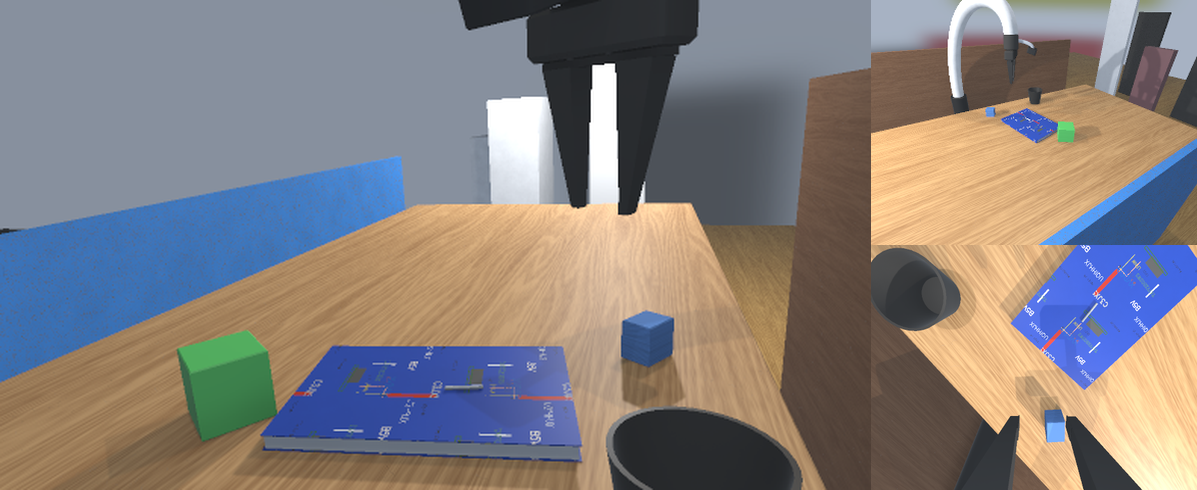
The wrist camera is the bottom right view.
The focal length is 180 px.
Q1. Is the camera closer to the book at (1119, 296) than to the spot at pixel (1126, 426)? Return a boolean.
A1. True

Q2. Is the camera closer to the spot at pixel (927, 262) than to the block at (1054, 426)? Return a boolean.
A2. True

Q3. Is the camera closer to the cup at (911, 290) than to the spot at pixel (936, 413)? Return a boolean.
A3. True

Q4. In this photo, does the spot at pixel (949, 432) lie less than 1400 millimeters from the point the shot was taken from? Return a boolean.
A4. True

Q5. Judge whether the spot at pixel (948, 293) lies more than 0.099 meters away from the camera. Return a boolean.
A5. True

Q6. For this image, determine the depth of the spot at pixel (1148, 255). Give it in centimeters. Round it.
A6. About 25 centimeters

